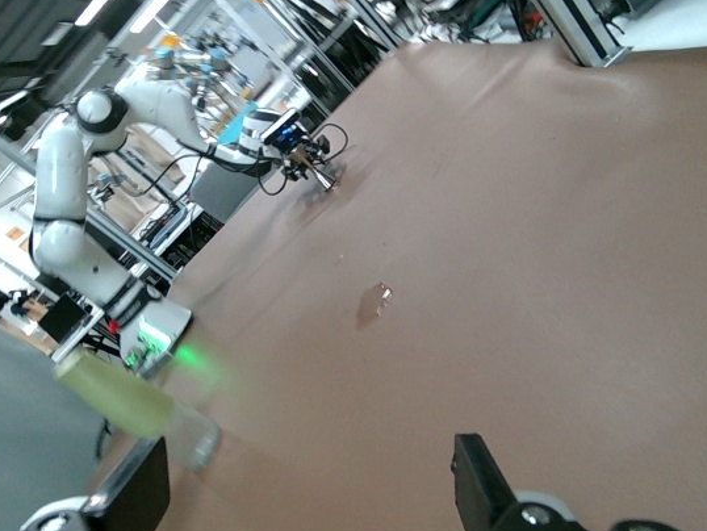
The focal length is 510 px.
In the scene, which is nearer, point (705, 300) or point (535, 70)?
point (705, 300)

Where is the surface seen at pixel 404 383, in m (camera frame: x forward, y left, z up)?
(0.528, -0.052, -0.121)

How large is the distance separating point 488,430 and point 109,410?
1.639 ft

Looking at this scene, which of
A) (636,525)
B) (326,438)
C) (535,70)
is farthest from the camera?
(535,70)

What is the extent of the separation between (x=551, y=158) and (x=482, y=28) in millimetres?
739

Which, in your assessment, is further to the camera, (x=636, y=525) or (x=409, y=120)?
(x=409, y=120)

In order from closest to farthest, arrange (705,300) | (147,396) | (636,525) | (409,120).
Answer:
(636,525) < (705,300) < (147,396) < (409,120)

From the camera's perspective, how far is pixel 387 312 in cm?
64.3

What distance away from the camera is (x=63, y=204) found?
109.4 centimetres

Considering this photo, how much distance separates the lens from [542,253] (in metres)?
0.503

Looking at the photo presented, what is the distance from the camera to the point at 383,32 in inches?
67.01

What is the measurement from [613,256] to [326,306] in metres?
0.440

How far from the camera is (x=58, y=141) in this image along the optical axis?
1086 mm

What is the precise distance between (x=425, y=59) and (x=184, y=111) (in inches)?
25.17

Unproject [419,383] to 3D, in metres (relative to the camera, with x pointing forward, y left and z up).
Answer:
(0.509, -0.066, -0.117)

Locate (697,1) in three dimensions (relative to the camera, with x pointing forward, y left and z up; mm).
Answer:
(617, -420, 323)

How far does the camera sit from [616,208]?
468 millimetres

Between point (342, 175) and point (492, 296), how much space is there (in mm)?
738

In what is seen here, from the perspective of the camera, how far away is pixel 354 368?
61.1 centimetres

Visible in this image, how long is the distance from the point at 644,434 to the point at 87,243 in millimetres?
1150

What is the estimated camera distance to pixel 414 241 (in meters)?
0.716

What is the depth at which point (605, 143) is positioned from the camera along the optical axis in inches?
21.36
